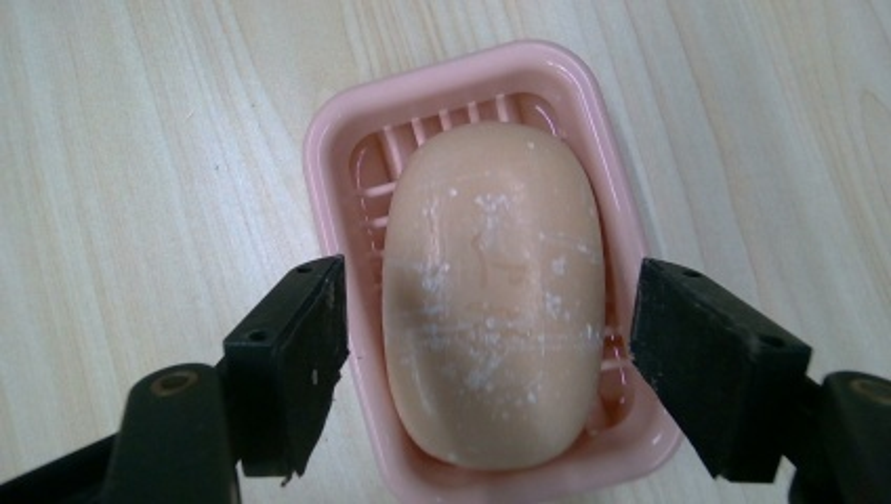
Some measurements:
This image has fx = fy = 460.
| width of the soap bar near (492,255) | 5.7 centimeters. |
| the soap bar near (492,255) distance from viewpoint | 11.3 centimeters. |
| the soap bar near (492,255) overall length | 9.1 centimeters. |
